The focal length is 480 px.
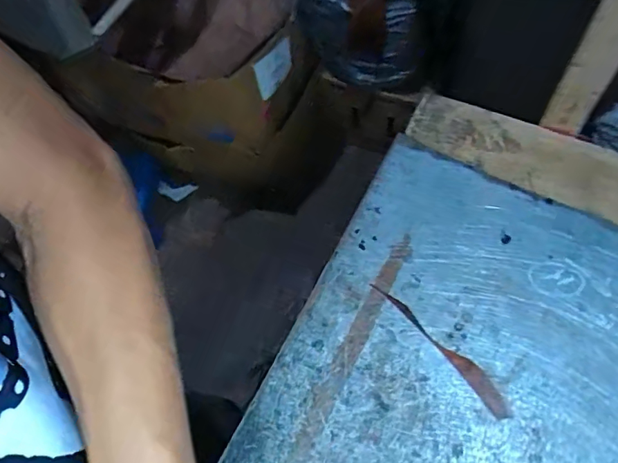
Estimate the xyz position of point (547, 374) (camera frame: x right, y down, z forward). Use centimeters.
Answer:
(19.4, 11.7, 39.3)

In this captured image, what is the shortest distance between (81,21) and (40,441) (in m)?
1.067

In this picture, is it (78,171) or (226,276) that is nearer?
(78,171)

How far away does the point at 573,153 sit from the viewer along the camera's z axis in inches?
18.86

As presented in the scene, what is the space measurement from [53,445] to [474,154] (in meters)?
0.436

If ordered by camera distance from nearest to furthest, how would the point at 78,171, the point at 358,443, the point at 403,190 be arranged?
the point at 78,171 → the point at 358,443 → the point at 403,190

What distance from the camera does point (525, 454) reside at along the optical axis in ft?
1.210

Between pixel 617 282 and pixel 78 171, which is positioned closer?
pixel 78 171

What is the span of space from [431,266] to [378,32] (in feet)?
2.907

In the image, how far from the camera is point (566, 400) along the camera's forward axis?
15.14 inches

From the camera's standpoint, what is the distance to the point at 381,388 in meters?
0.396

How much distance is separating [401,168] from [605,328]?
0.743 feet

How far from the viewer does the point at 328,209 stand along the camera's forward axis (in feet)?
5.274

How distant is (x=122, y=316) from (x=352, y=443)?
0.716ft

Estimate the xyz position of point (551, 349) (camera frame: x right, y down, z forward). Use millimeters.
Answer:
(202, 98, 401)

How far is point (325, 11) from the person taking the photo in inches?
47.86

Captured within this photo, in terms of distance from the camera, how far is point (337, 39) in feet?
4.263

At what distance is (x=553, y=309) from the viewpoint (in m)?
0.415

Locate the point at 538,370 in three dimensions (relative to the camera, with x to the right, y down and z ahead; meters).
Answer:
(0.187, 0.113, 0.394)

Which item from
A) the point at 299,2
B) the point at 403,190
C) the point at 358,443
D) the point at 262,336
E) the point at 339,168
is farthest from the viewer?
the point at 339,168

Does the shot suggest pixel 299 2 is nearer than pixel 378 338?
No

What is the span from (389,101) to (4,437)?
49.04 inches

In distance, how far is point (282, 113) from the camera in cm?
173.5
